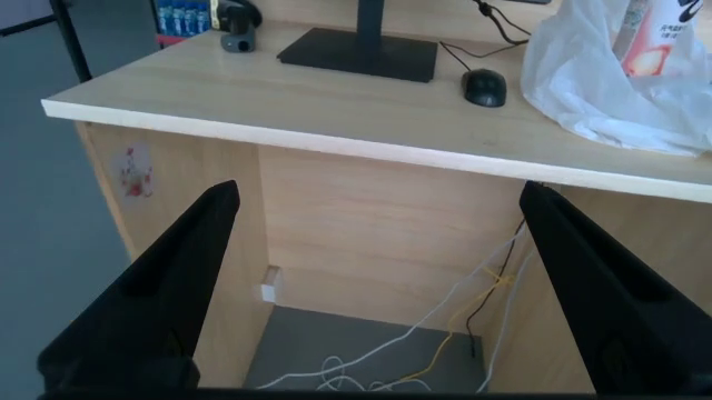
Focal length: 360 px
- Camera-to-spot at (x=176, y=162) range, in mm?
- About 600 mm
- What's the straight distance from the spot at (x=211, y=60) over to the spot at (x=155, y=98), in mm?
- About 150 mm
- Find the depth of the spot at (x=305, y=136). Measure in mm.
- About 369 mm
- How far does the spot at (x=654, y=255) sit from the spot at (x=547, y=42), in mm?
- About 367 mm
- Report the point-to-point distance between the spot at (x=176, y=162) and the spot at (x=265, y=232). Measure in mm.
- About 520 mm
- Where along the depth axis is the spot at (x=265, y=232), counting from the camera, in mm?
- About 1098 mm
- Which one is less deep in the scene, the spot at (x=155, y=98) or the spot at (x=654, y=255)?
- The spot at (x=155, y=98)
